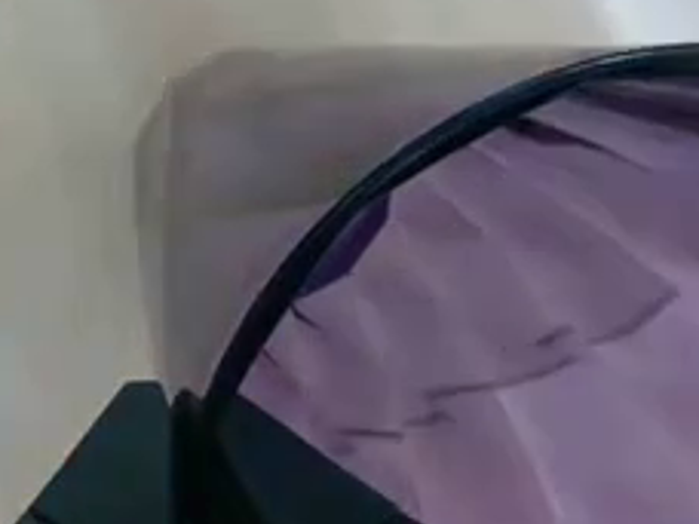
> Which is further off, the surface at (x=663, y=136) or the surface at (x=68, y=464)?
The surface at (x=663, y=136)
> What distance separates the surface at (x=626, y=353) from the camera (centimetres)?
About 15.3 centimetres
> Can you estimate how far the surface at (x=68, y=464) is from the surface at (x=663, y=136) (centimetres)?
About 9.7 centimetres
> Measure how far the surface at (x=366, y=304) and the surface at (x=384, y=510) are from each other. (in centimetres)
About 7.0 centimetres
